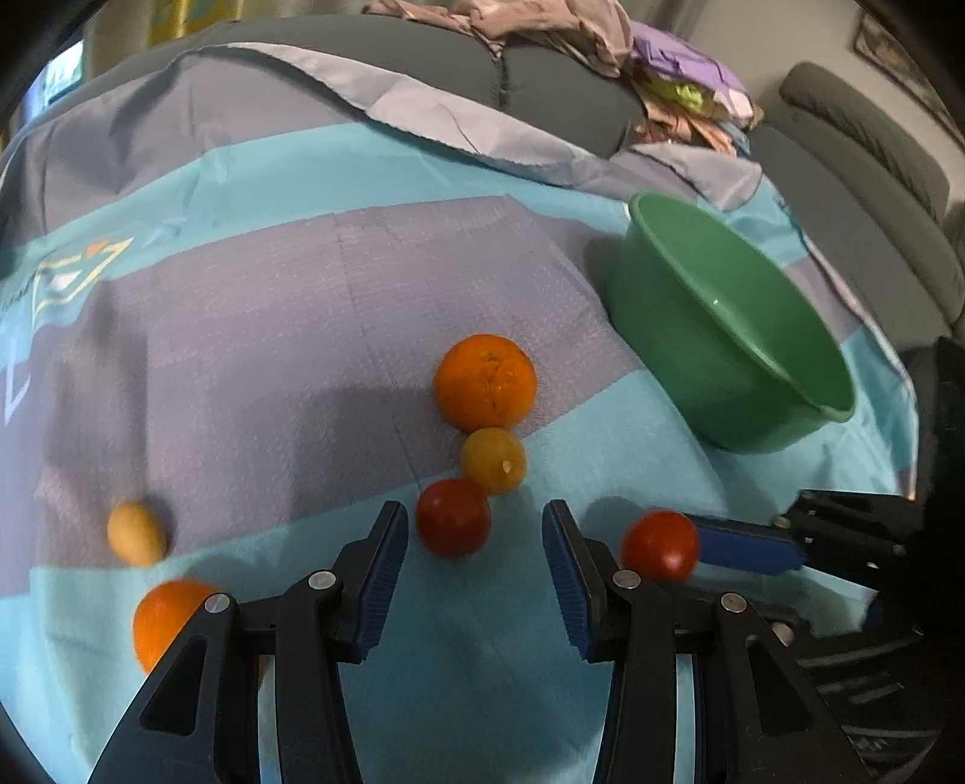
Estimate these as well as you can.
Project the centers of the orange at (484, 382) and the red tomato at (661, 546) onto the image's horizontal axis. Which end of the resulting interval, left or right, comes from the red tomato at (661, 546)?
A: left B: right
B: right
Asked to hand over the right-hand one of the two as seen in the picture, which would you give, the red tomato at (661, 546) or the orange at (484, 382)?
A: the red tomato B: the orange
A: the red tomato
